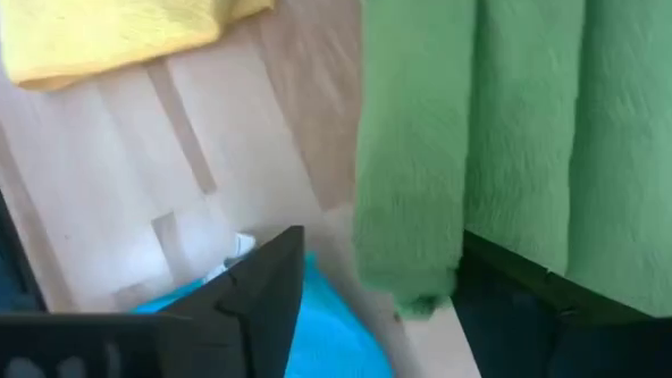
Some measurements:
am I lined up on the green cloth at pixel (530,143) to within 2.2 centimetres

No

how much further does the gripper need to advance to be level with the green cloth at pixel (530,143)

0.010 metres

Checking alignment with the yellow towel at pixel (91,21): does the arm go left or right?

Left

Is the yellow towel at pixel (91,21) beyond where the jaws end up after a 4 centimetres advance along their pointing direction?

Yes

